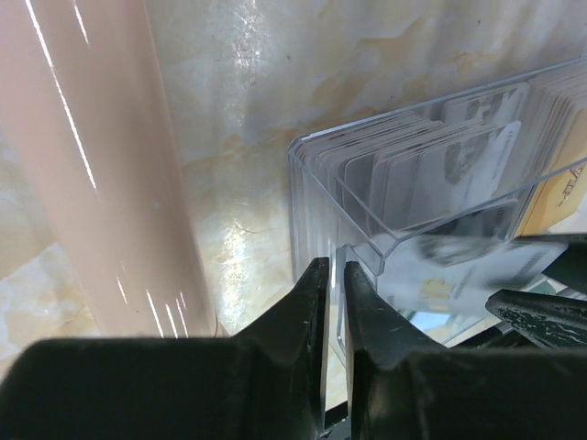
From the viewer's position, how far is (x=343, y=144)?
0.478 ft

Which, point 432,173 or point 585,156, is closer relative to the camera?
point 432,173

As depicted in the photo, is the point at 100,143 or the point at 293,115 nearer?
the point at 100,143

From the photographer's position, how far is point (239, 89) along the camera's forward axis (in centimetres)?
12.7

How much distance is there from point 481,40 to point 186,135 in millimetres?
128

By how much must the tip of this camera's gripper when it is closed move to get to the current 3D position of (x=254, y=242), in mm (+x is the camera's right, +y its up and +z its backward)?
(-32, 10, -24)

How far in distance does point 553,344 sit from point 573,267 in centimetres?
3.1

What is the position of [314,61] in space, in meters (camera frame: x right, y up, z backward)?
(0.007, 0.053, -0.132)

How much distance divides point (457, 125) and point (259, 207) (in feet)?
0.282

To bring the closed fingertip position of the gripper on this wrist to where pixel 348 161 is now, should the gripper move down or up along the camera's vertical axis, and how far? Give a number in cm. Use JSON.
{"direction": "up", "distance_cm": 4.0}

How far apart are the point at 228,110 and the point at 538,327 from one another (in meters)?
0.128

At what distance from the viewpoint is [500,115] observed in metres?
0.177

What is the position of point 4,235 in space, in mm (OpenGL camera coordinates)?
(-83, -4, -123)

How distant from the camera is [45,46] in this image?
0.289 ft

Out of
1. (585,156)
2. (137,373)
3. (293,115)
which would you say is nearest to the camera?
(137,373)

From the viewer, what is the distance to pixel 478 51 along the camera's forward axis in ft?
0.536

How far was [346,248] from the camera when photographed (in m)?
0.153

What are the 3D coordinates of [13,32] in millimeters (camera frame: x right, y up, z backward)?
(-56, 38, -86)

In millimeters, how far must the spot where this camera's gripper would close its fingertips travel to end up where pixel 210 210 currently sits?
52

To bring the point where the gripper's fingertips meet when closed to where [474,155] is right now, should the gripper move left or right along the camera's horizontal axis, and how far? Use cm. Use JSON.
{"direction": "right", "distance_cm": 5.8}

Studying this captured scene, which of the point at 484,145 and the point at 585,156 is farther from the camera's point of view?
the point at 585,156

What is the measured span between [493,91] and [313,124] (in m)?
0.092

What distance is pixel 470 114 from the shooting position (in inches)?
6.73

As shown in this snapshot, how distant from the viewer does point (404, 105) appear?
163 millimetres

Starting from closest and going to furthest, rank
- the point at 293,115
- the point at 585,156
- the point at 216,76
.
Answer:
1. the point at 216,76
2. the point at 293,115
3. the point at 585,156

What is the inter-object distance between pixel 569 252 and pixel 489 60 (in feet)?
0.299

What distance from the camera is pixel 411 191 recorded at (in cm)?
14.9
